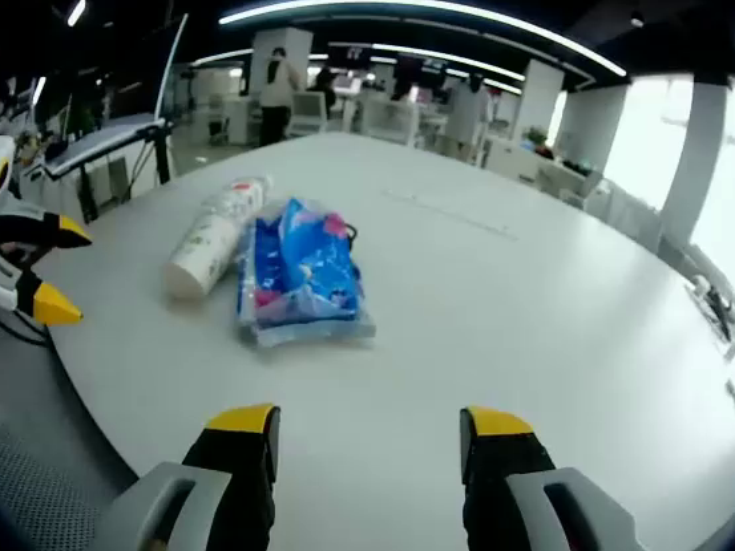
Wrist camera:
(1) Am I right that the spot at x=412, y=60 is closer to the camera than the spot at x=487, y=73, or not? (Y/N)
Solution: Y
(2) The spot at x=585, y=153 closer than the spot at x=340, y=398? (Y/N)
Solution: N
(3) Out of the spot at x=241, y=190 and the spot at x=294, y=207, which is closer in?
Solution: The spot at x=294, y=207
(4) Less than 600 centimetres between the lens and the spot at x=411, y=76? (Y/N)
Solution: Y
